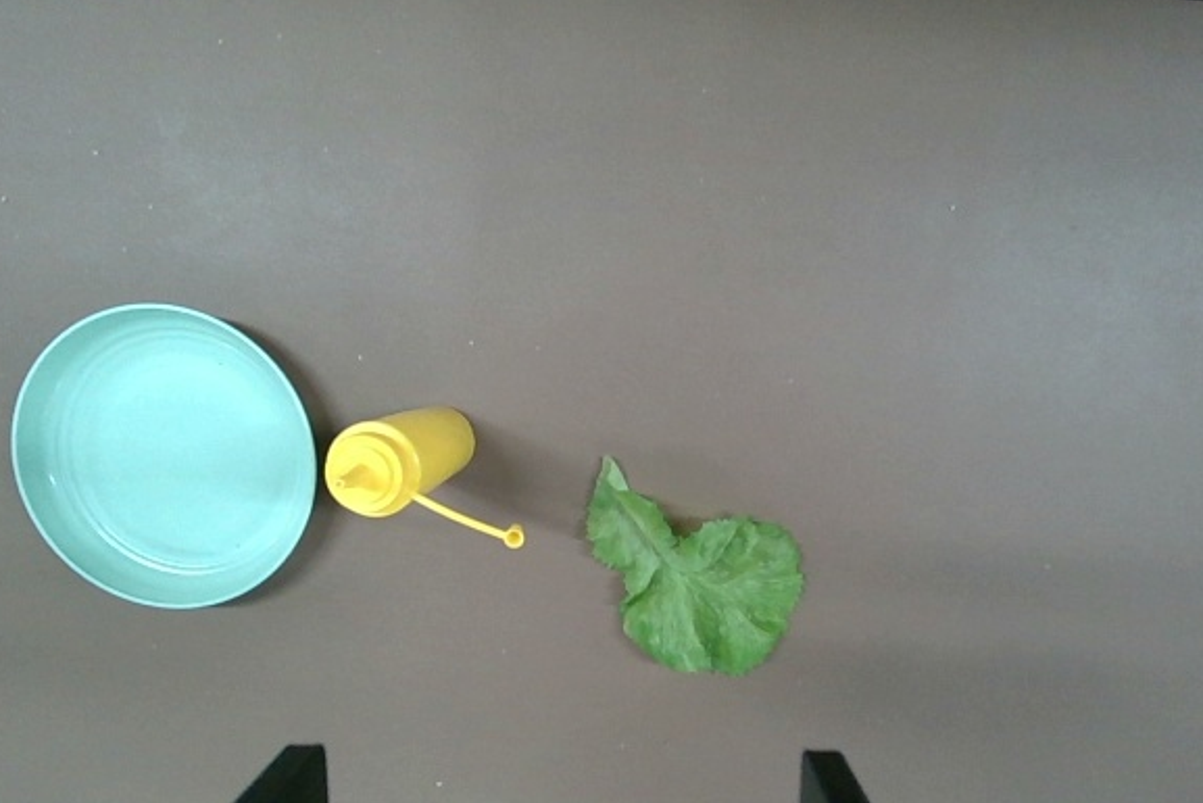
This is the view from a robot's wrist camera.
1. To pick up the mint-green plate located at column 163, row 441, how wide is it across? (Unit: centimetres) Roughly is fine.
20
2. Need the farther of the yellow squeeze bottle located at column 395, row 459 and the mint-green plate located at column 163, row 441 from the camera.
mint-green plate
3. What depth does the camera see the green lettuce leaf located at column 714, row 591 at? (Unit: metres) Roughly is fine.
0.54
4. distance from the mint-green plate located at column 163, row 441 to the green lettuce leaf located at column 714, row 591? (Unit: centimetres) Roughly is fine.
38
